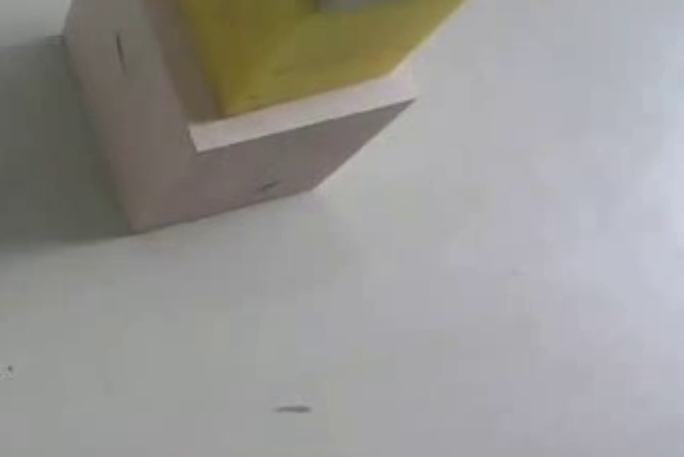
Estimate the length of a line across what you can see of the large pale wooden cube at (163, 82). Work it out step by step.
Actual size ~ 10.6 cm
Endpoints: (68, 25), (321, 178)
Size in the image = sqrt((321 - 68)**2 + (178 - 25)**2) = 296 px
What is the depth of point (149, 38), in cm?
30.8
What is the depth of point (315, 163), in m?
0.365
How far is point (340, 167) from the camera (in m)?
0.407
